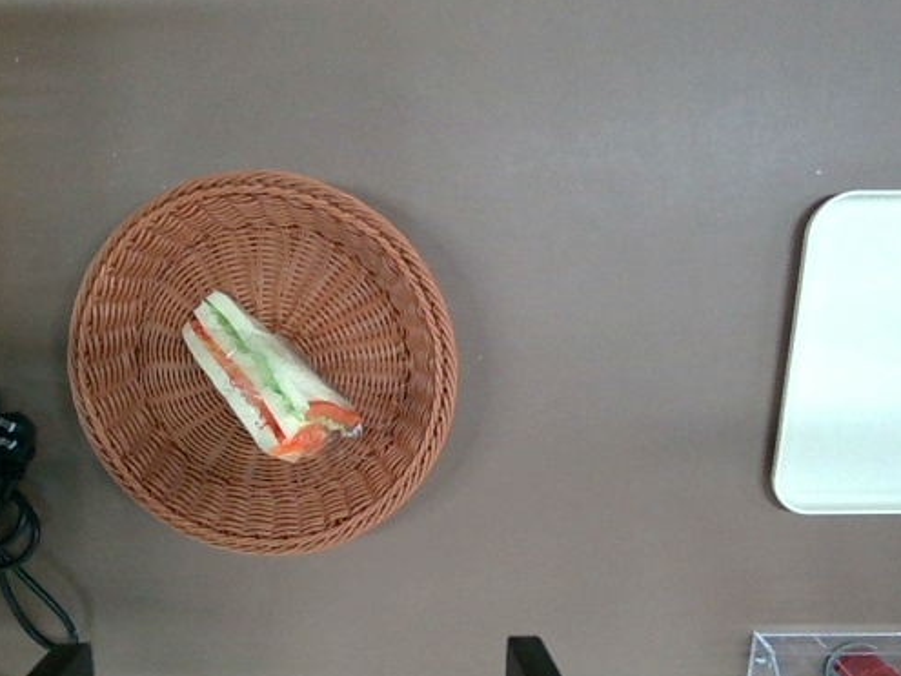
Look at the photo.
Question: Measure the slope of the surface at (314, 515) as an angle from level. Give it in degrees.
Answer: 54°

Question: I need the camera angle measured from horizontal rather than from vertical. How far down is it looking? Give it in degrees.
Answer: 80°

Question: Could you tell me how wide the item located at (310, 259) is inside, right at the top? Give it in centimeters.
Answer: 27.3cm

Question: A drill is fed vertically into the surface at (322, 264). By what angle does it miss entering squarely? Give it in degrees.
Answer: 6°

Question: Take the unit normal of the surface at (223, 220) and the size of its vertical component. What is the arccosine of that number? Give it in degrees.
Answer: 54°

